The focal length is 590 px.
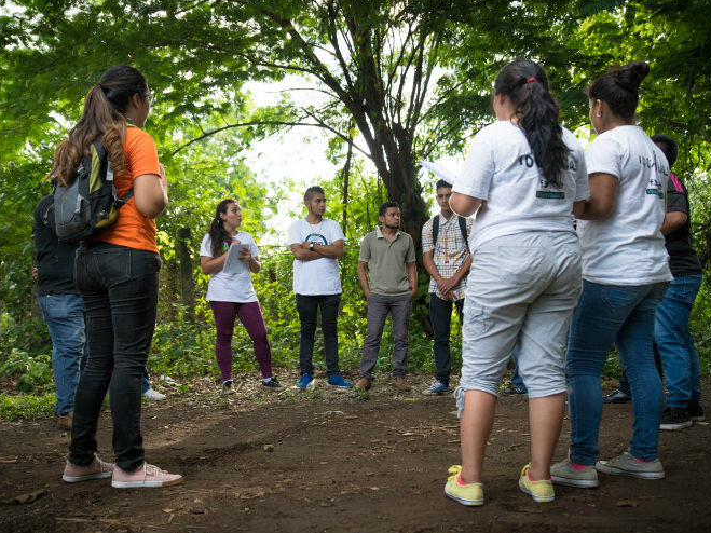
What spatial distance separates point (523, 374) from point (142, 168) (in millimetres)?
2109

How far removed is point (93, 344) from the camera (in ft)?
10.1

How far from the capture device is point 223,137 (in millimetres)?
39731

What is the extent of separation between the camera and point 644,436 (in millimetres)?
2949

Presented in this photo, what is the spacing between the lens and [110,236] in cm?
300

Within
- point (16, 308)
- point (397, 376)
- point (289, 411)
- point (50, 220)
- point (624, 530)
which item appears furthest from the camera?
point (16, 308)

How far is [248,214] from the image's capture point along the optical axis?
1448cm

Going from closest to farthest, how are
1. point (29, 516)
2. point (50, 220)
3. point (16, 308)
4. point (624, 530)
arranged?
point (624, 530)
point (29, 516)
point (50, 220)
point (16, 308)

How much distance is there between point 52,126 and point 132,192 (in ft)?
19.9

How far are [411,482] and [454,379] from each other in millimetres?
4684

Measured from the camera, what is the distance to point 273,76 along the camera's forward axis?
28.1ft

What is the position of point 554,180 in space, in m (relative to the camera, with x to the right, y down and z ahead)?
(0.87, -0.37, 2.56)

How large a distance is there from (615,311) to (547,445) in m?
0.79

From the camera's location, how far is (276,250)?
13.5m

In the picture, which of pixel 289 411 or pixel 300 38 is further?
pixel 300 38

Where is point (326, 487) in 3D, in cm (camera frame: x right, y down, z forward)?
(-15, 113, 302)

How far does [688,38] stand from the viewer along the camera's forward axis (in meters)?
6.94

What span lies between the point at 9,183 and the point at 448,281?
19.4ft

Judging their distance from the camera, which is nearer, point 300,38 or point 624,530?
point 624,530

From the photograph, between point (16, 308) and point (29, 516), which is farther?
point (16, 308)

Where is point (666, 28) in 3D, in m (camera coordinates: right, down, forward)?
(4.19, -3.21, 7.89)

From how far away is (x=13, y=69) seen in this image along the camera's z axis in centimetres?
773

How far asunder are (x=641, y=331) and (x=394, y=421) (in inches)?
99.9
